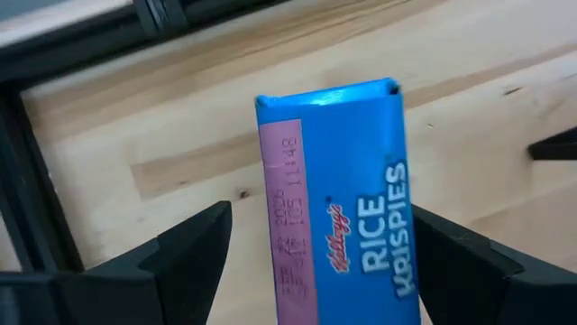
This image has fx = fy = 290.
What distance separates point (405, 249) from point (369, 28), in meters? No need to be exact. Just the number.
Answer:
0.17
what is distance of point (405, 249) to the camera
Measure in meters. No need to be exact. Just the number.
Answer:
0.07
Report the depth value at point (219, 102). Measure in meters. No need to be exact. Just the number.
Answer:
0.19
Does point (40, 35) or point (523, 153) sit farther from the camera?
Answer:
point (523, 153)
how about point (433, 61), is it farther than 0.4 meters from the camera
Answer:
No.
